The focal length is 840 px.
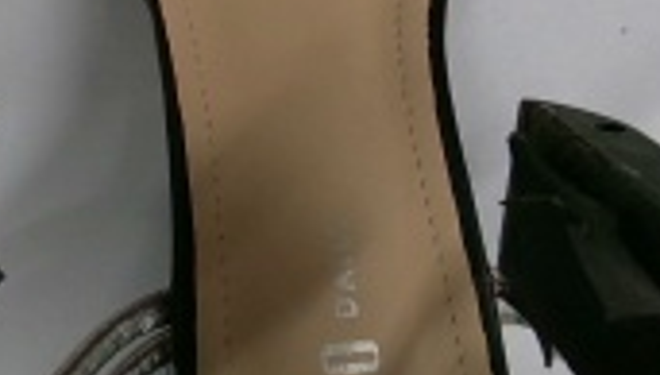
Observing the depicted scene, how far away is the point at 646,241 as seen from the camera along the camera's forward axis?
8.5 centimetres

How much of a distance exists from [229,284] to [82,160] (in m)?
0.05

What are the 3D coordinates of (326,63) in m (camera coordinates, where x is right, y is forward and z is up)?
(-0.001, 0.141, 0.021)

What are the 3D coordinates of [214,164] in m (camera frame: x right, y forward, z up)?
(-0.019, 0.134, 0.004)

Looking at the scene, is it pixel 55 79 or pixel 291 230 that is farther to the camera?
pixel 55 79

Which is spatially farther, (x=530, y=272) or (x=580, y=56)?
(x=580, y=56)

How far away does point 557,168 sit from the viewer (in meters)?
0.10

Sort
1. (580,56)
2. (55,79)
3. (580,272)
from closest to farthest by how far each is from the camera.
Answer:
(580,272) → (55,79) → (580,56)

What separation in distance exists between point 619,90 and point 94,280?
0.12 meters

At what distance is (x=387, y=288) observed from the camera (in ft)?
0.44

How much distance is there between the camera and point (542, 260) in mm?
96

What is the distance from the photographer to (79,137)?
0.535 ft

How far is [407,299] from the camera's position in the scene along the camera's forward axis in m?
0.14

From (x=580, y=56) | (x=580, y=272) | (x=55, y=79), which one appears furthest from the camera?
(x=580, y=56)

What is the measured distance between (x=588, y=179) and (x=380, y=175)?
1.91 inches

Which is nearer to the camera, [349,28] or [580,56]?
[349,28]

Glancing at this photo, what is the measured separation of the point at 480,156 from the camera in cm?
18.4

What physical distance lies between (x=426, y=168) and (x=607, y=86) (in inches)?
2.67

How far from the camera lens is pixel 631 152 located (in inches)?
3.64

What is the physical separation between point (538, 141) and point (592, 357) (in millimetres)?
26

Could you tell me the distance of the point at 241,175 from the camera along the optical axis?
0.13m

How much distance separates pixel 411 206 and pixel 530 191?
39 millimetres

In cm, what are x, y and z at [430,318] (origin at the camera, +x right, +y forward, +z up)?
(1.4, 13.5, -2.0)
